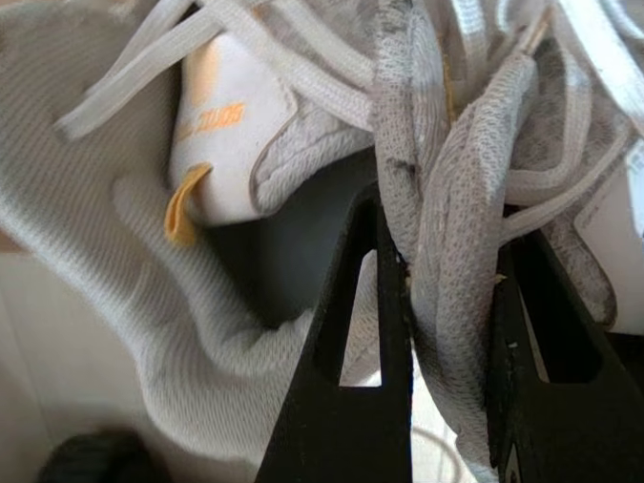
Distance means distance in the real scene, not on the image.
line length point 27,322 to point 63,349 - 4.0 cm
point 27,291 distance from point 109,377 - 11.0 cm
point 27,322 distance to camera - 57.9 cm
